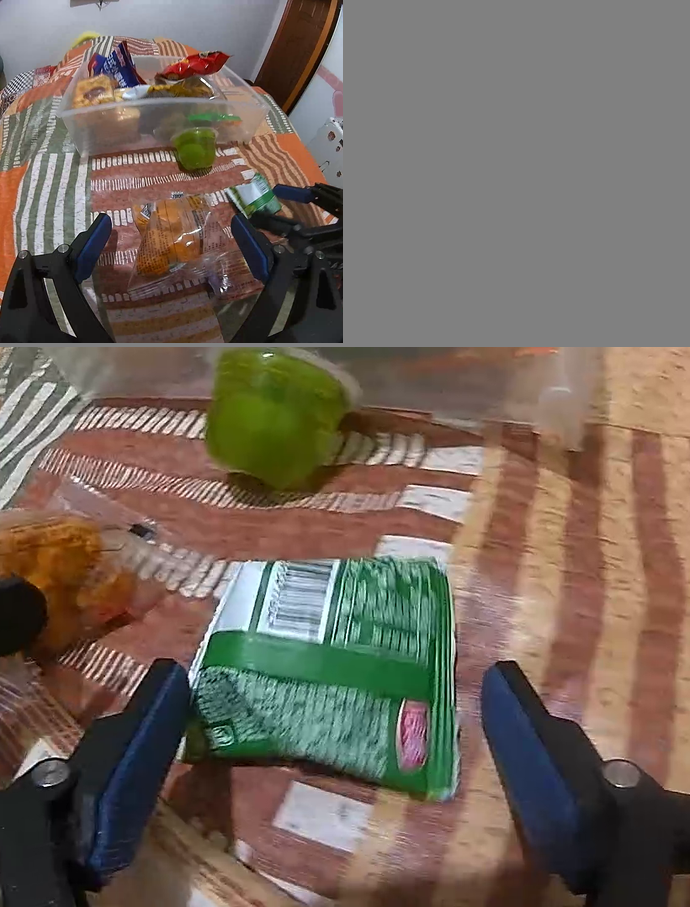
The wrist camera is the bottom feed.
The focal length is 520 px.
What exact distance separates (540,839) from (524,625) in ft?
0.207

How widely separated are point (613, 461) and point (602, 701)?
0.294ft

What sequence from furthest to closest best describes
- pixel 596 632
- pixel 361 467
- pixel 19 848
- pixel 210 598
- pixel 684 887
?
pixel 361 467, pixel 210 598, pixel 596 632, pixel 684 887, pixel 19 848

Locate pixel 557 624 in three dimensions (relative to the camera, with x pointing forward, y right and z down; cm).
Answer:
(12.6, 5.5, 0.1)

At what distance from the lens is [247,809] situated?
0.395 ft

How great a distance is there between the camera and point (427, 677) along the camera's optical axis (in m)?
0.118

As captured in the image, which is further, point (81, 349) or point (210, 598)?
point (81, 349)

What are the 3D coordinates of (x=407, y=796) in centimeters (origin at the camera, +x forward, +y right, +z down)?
(11.7, 1.5, 4.0)

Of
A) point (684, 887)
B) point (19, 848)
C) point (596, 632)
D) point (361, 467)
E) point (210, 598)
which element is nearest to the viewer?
point (19, 848)

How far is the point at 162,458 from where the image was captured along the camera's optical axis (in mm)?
193

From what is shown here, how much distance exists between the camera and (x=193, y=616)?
0.150 metres

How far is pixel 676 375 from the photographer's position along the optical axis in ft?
0.507

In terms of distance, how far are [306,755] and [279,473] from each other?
9.5cm

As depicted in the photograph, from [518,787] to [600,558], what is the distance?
0.258 ft

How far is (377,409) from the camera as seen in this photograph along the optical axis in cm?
17.5

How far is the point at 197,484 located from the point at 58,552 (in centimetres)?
6.4

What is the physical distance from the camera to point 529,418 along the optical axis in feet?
0.518

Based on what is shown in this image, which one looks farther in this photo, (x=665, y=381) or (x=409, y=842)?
(x=665, y=381)

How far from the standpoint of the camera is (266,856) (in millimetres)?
113

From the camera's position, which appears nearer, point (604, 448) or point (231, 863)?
point (231, 863)

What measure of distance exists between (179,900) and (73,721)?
0.208 feet

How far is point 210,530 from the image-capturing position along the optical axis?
0.169 metres

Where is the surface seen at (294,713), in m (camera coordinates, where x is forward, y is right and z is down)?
(0.114, -0.011, 0.019)
